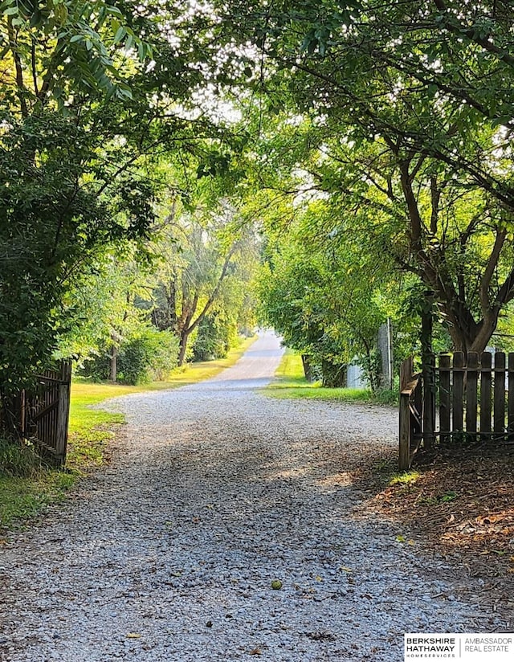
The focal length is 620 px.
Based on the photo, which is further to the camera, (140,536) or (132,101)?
(132,101)

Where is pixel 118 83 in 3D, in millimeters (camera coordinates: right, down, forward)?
(-693, -1236, 3113)

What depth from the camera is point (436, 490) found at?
6.62 meters

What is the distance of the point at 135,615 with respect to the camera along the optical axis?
3.80 meters

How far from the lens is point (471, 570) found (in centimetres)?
444

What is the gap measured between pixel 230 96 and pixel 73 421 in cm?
789

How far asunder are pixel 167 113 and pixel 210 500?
5.22 meters

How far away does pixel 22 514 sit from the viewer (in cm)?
618

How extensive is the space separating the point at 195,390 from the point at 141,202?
17594 millimetres

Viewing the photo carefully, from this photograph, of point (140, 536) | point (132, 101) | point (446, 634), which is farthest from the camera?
point (132, 101)

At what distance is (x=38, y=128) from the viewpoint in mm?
7000

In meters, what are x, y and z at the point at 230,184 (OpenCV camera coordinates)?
(-0.36, -2.05, 8.70)

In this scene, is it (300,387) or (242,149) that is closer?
(242,149)

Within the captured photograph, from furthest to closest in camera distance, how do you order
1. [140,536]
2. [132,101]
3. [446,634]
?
1. [132,101]
2. [140,536]
3. [446,634]

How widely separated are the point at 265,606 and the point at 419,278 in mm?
6321

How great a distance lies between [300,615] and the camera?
3.78m

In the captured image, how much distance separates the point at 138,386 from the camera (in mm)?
27203

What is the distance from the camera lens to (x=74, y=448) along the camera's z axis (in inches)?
386

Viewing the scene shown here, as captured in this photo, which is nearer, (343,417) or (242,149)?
(242,149)

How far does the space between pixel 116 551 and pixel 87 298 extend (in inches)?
429

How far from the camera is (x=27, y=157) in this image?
23.8 ft

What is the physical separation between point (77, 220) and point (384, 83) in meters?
4.04

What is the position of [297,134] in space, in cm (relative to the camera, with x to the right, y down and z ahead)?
(60, -290, 920)
